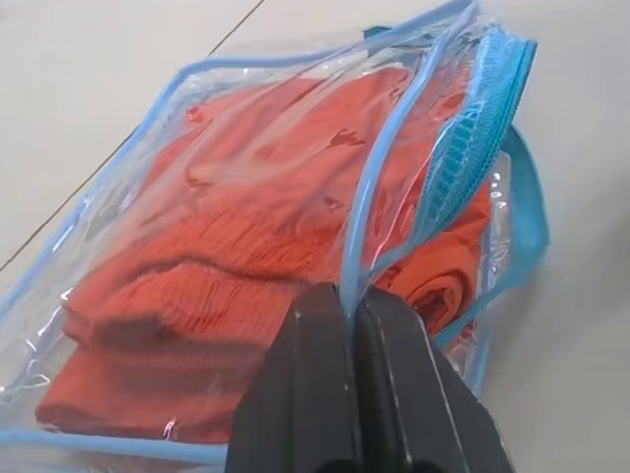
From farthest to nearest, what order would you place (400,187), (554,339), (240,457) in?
(554,339) → (400,187) → (240,457)

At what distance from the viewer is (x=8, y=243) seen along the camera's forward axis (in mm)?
278

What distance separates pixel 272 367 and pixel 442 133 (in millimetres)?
66

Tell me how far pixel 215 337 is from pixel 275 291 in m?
0.020

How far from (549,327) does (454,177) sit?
100mm

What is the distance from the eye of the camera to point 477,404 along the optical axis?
0.064 m

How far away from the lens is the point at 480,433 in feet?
0.198

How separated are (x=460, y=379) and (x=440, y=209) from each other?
4.9 centimetres

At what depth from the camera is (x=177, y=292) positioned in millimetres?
133

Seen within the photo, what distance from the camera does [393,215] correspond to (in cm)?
10.6

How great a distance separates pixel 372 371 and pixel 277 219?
2.97 inches

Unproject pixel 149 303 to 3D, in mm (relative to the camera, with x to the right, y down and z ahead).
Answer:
(-42, 17, 133)

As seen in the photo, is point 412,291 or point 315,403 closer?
point 315,403

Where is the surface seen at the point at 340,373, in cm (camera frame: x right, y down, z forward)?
(0.3, 1.7, 6.5)

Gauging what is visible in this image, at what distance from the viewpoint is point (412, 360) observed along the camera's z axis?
68 mm

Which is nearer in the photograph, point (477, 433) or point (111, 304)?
point (477, 433)

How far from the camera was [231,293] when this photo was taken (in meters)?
0.133

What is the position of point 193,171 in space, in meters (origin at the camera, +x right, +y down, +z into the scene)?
(-0.042, -0.022, 0.182)

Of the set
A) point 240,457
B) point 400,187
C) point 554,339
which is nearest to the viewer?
point 240,457

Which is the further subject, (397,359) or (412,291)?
(412,291)

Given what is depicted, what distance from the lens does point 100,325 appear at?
5.51 inches

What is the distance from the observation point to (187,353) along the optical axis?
0.134 m

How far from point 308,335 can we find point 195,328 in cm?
6.9
